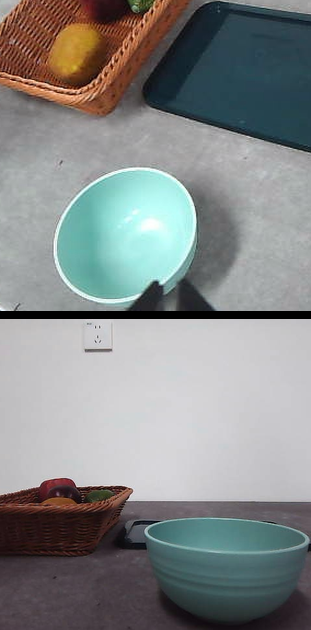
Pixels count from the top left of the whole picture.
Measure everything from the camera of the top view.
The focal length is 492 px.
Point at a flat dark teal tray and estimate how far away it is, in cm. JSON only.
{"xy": [296, 80], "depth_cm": 49.1}
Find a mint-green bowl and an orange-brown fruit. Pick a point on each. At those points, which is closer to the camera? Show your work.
Mint-green bowl: at (127, 234), depth ≈ 44.4 cm
Orange-brown fruit: at (77, 50), depth ≈ 53.2 cm
Depths: 44.4 < 53.2
Answer: mint-green bowl
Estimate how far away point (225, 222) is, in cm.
43.2
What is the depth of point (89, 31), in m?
0.541
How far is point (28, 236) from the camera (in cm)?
48.6
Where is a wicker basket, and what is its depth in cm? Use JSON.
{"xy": [28, 38], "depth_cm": 60.5}
